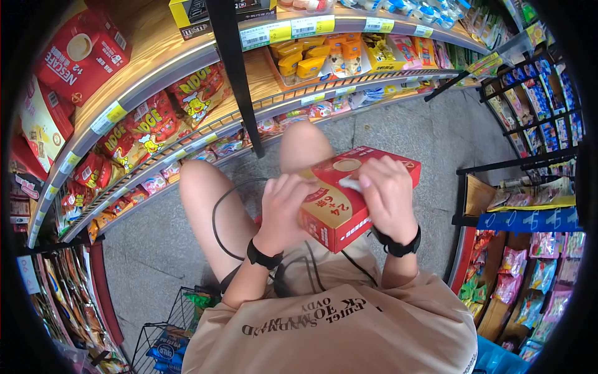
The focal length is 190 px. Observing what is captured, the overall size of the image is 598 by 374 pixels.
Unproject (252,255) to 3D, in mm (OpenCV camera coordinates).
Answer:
(-79, 116, 294)

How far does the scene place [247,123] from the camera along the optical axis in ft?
1.476

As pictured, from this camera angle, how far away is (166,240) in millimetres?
765

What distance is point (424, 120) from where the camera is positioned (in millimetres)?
1051

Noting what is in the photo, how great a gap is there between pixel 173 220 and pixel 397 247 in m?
0.939

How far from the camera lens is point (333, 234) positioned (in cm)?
21.8

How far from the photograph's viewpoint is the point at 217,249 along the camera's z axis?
0.353 meters

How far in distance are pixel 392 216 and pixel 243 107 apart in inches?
13.72

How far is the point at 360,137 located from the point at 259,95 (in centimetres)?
61.6

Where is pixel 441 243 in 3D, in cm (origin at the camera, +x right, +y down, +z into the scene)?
(99.3, 41.6, 102.5)

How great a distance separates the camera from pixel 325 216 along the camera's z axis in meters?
0.230

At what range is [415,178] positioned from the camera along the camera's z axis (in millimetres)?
312

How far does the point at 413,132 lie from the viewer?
102.4cm

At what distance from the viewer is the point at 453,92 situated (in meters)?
1.183

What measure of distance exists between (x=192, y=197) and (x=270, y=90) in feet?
1.205

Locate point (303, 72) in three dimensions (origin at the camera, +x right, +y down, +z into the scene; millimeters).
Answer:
(9, -282, 424)

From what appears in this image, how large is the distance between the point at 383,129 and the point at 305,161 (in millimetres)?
797
